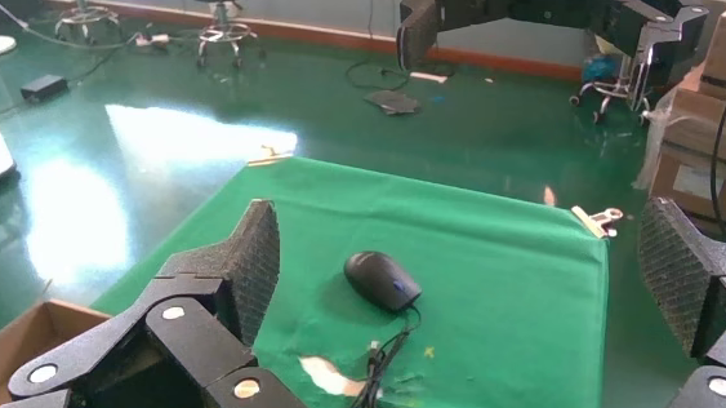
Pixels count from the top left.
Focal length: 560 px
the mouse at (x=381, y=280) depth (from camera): 69.1 centimetres
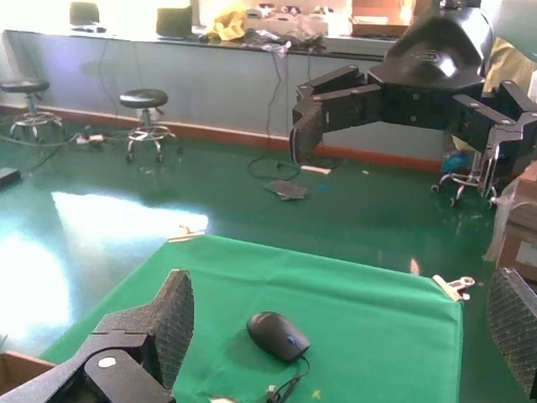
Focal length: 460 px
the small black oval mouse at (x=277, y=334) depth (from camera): 69.1 centimetres
